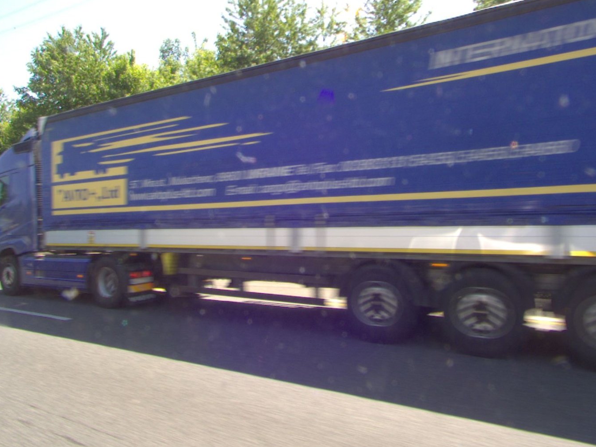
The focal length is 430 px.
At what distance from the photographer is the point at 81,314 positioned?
7954mm

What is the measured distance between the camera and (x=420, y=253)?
5471 mm

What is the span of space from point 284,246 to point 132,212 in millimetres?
3460

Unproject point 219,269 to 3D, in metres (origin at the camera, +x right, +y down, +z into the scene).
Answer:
(-1.42, 0.81, 7.85)

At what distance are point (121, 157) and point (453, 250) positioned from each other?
20.9 ft

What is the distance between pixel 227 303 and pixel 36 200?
517cm

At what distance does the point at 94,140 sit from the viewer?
8.87 meters

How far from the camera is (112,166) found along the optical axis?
8564mm

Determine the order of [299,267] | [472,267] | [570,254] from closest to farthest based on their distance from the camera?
[570,254] < [472,267] < [299,267]

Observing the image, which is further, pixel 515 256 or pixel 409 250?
pixel 409 250

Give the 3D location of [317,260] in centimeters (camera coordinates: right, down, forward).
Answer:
(29, 55, 678)

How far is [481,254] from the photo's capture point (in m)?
5.13

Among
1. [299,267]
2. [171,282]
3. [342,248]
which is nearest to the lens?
[342,248]

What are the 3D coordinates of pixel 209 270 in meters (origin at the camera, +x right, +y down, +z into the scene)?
(-1.65, 0.84, 8.04)

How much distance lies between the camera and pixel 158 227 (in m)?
7.86

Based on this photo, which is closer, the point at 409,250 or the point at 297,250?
the point at 409,250

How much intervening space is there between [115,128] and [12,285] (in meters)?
5.07

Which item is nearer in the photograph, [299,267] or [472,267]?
[472,267]

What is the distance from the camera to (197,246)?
738 cm

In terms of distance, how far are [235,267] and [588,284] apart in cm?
517

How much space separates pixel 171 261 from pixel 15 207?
15.3 feet

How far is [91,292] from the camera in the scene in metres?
9.04

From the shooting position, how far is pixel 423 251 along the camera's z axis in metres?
5.45
